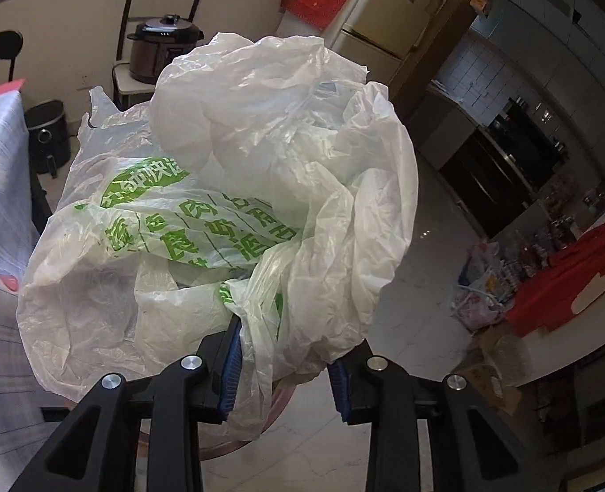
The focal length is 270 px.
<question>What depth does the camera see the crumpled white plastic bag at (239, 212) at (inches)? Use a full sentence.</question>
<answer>Along the camera's viewing axis, the crumpled white plastic bag at (239, 212) is 4.7 inches out.</answer>
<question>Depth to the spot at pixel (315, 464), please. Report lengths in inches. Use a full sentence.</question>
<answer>Relative to the camera, the spot at pixel (315, 464) sits at a depth of 28.4 inches.</answer>
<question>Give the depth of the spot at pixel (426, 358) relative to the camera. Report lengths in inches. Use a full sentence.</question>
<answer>From where the picture was taken, the spot at pixel (426, 358) is about 47.6 inches away.</answer>
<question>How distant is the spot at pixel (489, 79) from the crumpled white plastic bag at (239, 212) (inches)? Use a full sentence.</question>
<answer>In the real scene, the crumpled white plastic bag at (239, 212) and the spot at pixel (489, 79) are separated by 137.6 inches, point to point.</answer>
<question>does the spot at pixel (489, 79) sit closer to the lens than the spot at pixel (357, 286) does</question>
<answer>no</answer>
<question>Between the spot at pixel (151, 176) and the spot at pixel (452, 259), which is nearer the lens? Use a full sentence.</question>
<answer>Between the spot at pixel (452, 259) and the spot at pixel (151, 176), the one that comes first in depth is the spot at pixel (151, 176).</answer>
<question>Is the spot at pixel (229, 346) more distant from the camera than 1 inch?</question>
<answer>yes</answer>
